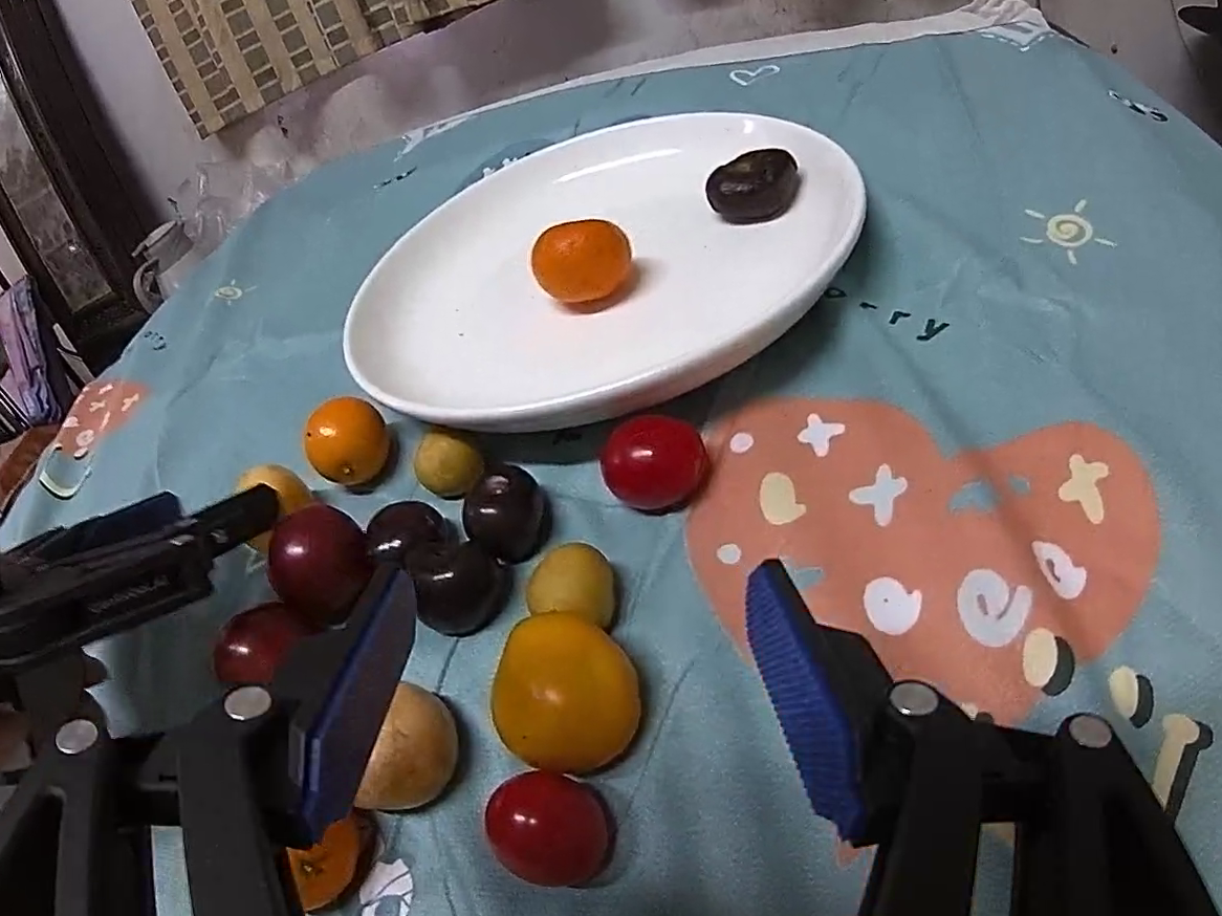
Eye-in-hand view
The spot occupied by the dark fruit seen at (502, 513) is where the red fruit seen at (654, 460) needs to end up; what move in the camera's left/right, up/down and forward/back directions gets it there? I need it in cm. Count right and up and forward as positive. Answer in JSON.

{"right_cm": -4.8, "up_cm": -1.7, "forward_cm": 0.7}

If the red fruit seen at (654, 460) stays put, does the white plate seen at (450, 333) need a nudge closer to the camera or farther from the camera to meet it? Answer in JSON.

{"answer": "closer"}

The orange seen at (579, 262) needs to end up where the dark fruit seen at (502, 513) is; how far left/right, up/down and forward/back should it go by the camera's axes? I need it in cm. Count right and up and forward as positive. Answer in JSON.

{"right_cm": -2.4, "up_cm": -9.6, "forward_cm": -6.8}

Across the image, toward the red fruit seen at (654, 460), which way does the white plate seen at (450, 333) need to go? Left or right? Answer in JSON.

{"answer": "right"}

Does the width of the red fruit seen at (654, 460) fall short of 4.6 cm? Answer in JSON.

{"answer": true}

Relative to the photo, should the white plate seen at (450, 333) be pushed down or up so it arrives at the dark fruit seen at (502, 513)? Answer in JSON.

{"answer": "down"}

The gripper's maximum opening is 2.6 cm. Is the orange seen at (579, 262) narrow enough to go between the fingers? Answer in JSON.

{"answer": false}

